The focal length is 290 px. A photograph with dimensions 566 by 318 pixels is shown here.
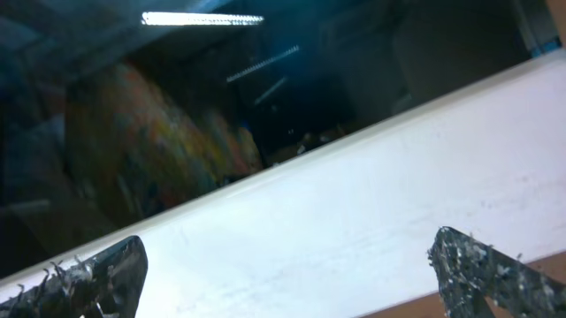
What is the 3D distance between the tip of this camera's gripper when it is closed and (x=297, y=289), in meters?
0.60

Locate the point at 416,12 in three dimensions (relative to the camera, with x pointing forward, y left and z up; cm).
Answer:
(188.1, -89.9, 96.1)

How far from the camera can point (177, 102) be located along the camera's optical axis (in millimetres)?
2165

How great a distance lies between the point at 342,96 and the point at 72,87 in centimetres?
204.4

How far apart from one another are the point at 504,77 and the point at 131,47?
2.25 m

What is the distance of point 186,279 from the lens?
2.203 feet

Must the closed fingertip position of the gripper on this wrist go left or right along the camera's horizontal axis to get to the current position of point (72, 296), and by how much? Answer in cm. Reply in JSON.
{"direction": "left", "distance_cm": 4.6}

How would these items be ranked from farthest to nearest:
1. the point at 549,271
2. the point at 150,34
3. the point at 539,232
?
the point at 150,34 > the point at 539,232 > the point at 549,271

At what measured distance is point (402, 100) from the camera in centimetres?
204.7

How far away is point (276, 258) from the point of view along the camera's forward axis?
2.118 feet

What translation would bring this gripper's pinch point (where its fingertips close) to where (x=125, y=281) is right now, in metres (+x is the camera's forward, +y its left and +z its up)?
(-0.011, 0.045, -0.001)

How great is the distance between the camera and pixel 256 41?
7.069 feet

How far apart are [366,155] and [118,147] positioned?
2052 millimetres

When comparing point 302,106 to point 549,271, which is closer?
point 549,271

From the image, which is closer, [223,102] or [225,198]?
[225,198]

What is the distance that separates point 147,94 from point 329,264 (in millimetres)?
2026

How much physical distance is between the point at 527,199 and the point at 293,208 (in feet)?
1.61

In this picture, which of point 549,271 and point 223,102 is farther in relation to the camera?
point 223,102

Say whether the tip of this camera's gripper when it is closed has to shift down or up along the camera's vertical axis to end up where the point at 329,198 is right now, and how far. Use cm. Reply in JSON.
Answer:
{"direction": "down", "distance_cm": 5.5}

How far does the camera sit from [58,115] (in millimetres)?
2160

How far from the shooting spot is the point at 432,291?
61.0cm

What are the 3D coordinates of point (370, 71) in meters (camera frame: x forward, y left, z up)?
(2.073, -0.652, 0.630)

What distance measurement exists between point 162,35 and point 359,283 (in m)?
2.24

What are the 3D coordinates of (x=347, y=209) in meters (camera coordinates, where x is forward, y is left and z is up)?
(0.630, -0.147, -0.114)

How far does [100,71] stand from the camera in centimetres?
217.1

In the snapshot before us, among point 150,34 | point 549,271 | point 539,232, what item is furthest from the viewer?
point 150,34

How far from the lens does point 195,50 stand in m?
2.18
